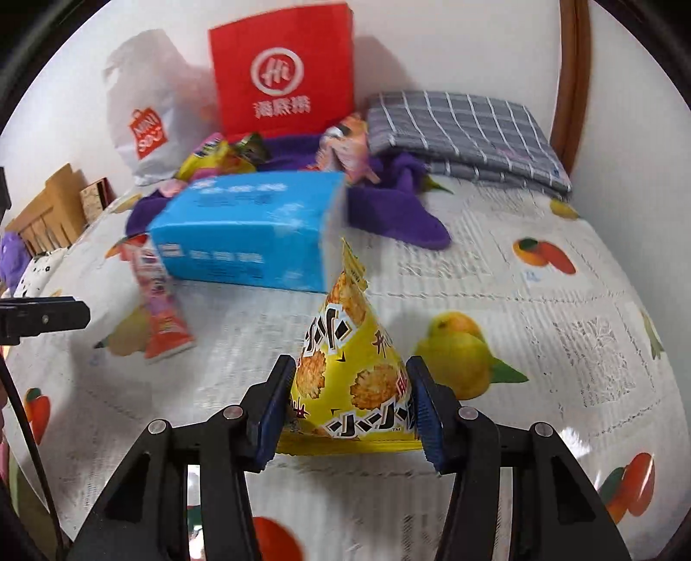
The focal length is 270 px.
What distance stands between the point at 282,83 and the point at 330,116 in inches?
3.87

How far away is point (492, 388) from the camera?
135mm

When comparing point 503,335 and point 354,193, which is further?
point 354,193

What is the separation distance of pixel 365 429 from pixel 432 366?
77 mm

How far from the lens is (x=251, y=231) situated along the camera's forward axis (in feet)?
0.523

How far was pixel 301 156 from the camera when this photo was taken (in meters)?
0.375

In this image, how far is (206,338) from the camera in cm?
16.2

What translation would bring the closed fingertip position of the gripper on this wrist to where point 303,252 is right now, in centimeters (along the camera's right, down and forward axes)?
(-3.1, -6.3, 3.5)

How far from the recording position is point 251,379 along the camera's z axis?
14.3 cm

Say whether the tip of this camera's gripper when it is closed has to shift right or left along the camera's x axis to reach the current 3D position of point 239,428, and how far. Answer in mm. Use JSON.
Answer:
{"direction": "left", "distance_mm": 35}

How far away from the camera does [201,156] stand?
258 mm

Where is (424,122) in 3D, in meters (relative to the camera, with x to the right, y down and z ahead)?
(0.117, -0.272, 0.347)

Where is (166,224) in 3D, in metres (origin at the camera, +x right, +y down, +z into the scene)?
(-0.144, -0.054, 0.166)

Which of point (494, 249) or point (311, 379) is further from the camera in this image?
point (494, 249)

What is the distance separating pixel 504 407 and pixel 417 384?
7.6 centimetres

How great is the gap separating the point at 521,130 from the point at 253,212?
0.496 m

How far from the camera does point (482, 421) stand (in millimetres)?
68

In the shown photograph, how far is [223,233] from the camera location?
163mm

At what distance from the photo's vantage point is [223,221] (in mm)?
159

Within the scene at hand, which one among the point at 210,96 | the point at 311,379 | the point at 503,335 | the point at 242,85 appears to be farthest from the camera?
the point at 210,96

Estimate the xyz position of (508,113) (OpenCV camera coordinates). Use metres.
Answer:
(0.303, -0.348, 0.357)

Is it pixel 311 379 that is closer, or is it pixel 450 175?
pixel 311 379

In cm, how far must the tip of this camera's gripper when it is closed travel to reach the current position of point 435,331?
6.5

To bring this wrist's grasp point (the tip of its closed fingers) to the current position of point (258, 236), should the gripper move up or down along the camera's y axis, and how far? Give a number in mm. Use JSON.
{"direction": "up", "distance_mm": 73}

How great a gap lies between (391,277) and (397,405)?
0.126 meters

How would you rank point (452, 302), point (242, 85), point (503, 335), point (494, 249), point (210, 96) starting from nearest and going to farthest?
point (503, 335) < point (452, 302) < point (494, 249) < point (242, 85) < point (210, 96)

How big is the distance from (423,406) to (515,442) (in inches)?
1.41
